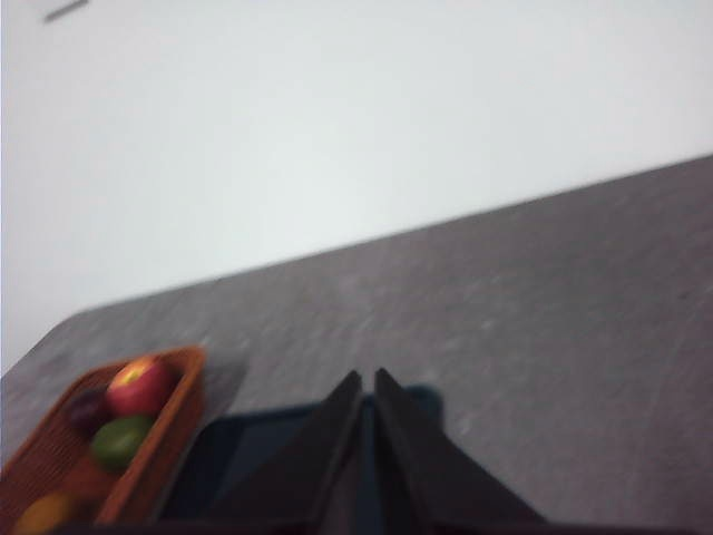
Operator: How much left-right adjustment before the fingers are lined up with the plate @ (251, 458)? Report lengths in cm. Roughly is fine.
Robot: 11 cm left.
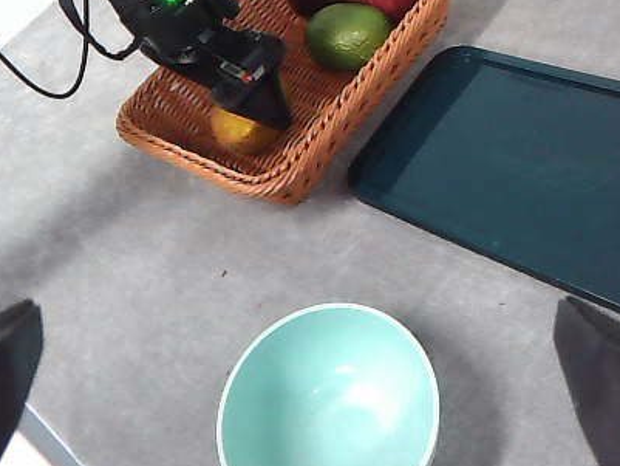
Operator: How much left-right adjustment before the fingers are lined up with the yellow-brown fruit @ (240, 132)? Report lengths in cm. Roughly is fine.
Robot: 4 cm left.
